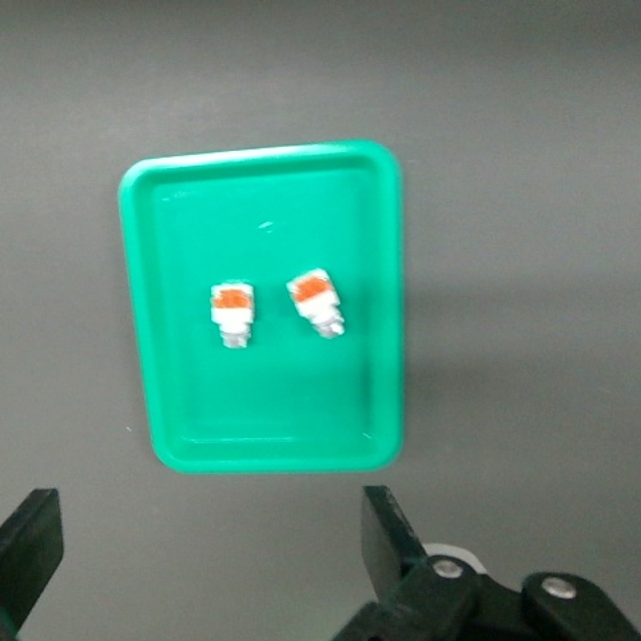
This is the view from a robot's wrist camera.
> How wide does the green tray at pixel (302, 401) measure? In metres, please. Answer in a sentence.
From the image, the width of the green tray at pixel (302, 401) is estimated at 0.266 m.
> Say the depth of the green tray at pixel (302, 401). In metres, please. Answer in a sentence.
Along the camera's viewing axis, the green tray at pixel (302, 401) is 0.564 m out.
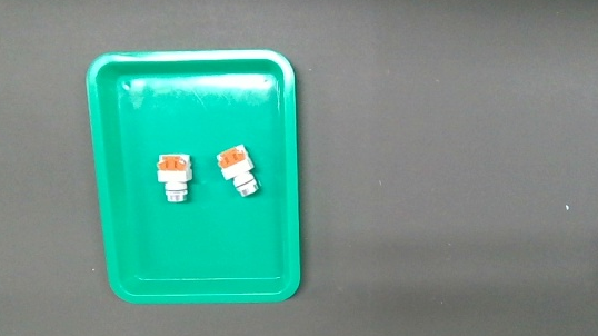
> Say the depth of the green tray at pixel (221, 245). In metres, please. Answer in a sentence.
Along the camera's viewing axis, the green tray at pixel (221, 245) is 0.607 m out.
